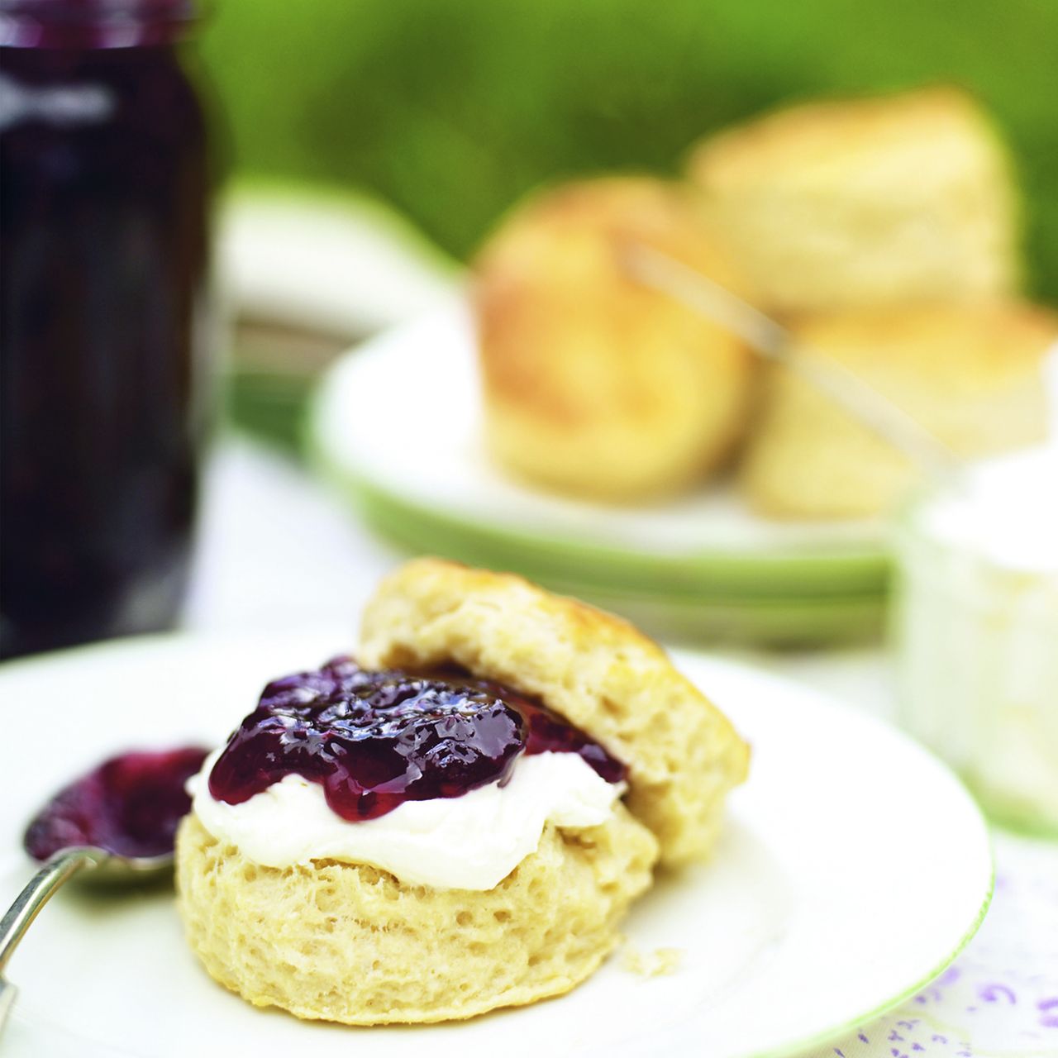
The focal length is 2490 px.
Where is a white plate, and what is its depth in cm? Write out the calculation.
Position in the image: (463, 475)
Edges: (323, 386), (877, 551)
Size in pixels = sqrt((877 - 323)^2 + (551 - 386)^2) = 578 px
True size ≈ 13.6 cm
Depth = focal length * true size / size in pixels = 2490 * 13.6 / 578 = 58.6 cm
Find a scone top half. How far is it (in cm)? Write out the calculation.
Position in the image: (569, 686)
Edges: (392, 574), (734, 784)
Size in pixels = sqrt((734 - 392)^2 + (784 - 574)^2) = 401 px
True size ≈ 6.2 cm
Depth = focal length * true size / size in pixels = 2490 * 6.2 / 401 = 38.5 cm
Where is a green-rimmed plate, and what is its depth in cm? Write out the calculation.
Position in the image: (567, 540)
Edges: (313, 404), (876, 624)
Size in pixels = sqrt((876 - 313)^2 + (624 - 404)^2) = 604 px
True size ≈ 13.4 cm
Depth = focal length * true size / size in pixels = 2490 * 13.4 / 604 = 55.2 cm
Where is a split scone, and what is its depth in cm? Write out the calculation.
Position in the image: (448, 805)
Edges: (189, 936), (693, 687)
Size in pixels = sqrt((693 - 189)^2 + (936 - 687)^2) = 562 px
True size ≈ 8.3 cm
Depth = focal length * true size / size in pixels = 2490 * 8.3 / 562 = 36.8 cm
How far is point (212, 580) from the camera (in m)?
0.556
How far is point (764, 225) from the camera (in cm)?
57.6
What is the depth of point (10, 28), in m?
0.462
